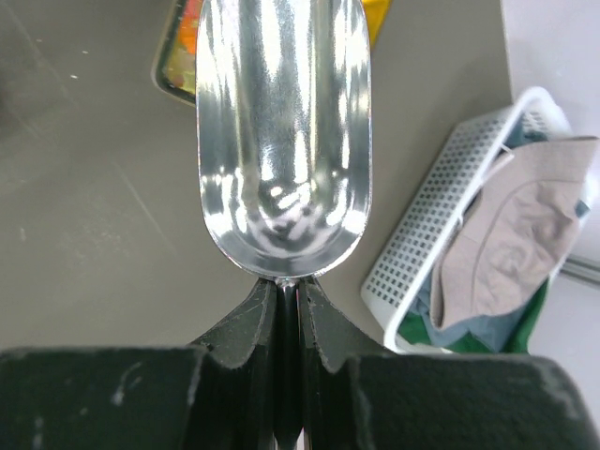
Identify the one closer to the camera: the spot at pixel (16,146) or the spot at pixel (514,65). spot at pixel (16,146)
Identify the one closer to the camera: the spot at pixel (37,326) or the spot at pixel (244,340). spot at pixel (244,340)
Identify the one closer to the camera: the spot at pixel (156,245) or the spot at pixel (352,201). spot at pixel (352,201)
